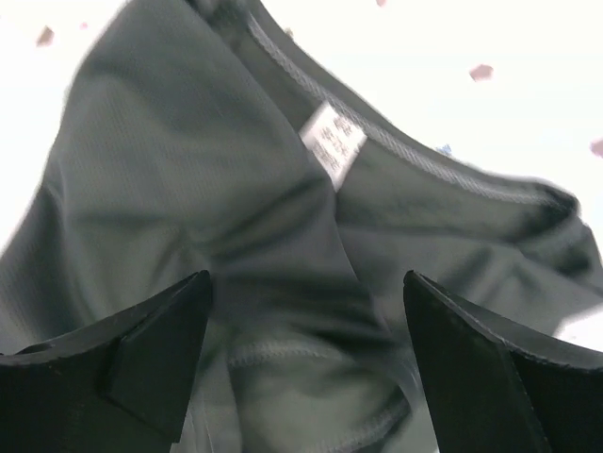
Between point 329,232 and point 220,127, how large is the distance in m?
0.059

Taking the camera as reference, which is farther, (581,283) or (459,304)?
(581,283)

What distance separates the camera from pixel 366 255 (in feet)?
0.552

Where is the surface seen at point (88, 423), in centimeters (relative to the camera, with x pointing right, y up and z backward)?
(-4.0, -3.5, -6.7)

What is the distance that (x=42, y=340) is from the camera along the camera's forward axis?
0.140 meters

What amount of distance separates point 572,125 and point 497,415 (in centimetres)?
14.2

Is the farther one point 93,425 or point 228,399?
point 228,399

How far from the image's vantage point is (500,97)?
0.154 m

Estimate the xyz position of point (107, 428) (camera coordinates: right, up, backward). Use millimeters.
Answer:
(-40, -39, -73)

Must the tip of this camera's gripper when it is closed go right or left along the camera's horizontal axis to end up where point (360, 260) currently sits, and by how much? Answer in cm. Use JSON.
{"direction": "right", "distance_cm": 2.5}

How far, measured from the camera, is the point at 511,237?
17.1 centimetres

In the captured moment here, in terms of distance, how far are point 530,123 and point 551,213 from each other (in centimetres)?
4.2

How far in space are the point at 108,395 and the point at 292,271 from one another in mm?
88

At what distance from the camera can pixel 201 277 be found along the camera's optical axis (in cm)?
13.4

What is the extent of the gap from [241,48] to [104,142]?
6.2 cm

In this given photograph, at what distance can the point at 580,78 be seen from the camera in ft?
0.507

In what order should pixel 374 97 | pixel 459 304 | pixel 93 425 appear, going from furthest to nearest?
1. pixel 374 97
2. pixel 459 304
3. pixel 93 425

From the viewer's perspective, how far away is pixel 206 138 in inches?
5.34

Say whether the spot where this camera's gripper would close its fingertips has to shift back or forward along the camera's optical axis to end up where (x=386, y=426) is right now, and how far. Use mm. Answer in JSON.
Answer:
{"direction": "forward", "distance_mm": 21}

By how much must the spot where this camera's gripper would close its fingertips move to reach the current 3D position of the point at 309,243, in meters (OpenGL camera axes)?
(0.002, 0.014, -0.002)

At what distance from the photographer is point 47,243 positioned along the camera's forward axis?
14.5 centimetres

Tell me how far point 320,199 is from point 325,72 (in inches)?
1.99

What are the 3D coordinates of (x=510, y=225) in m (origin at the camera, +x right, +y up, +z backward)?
(0.093, 0.003, -0.169)

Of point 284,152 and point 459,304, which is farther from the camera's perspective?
point 284,152

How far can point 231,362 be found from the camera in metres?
0.159

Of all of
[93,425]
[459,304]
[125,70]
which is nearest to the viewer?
[93,425]

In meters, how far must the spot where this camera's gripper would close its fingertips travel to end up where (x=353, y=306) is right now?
0.028
